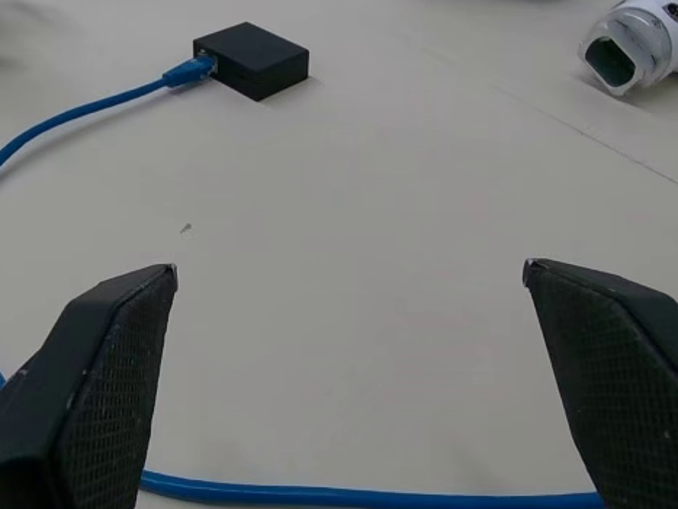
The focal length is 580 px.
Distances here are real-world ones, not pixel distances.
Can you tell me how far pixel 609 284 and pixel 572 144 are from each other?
262 millimetres

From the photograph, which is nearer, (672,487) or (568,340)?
(672,487)

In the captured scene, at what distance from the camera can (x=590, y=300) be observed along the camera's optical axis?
0.08 metres

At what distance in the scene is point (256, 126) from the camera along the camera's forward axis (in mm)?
297

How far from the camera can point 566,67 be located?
387 millimetres

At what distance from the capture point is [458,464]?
0.559 feet

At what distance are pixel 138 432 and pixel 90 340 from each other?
0.060 feet

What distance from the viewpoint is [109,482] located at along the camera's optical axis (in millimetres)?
68

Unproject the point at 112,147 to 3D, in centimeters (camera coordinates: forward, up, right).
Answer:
(26.7, 5.2, -10.9)

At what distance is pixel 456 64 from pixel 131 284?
0.34 metres

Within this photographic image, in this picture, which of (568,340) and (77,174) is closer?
(568,340)

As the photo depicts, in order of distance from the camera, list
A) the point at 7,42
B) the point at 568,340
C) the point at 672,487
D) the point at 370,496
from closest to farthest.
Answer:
the point at 672,487, the point at 568,340, the point at 370,496, the point at 7,42

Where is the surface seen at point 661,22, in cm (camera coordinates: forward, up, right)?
(32.8, 13.1, 18.1)

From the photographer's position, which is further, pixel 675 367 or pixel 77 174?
pixel 77 174

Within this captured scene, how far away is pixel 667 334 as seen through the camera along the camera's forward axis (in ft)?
0.24

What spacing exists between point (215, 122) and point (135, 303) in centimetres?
23.2

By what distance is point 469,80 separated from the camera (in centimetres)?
36.1

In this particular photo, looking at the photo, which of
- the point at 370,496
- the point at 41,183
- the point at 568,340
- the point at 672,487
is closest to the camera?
the point at 672,487

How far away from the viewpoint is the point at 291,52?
0.32 m

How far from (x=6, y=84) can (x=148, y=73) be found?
0.251 ft

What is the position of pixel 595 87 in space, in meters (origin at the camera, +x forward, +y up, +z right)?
(0.370, 0.106, 0.163)

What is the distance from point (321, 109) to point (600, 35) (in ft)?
0.56

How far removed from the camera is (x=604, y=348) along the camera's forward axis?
3.16 inches
